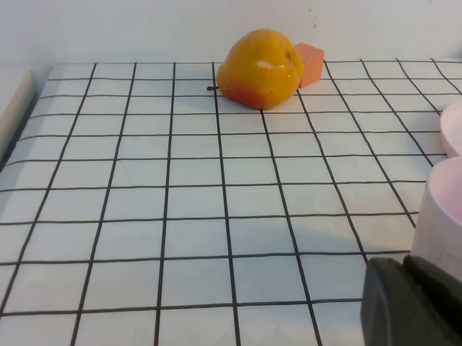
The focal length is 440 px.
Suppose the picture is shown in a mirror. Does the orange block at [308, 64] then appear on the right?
no
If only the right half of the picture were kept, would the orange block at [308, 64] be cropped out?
no
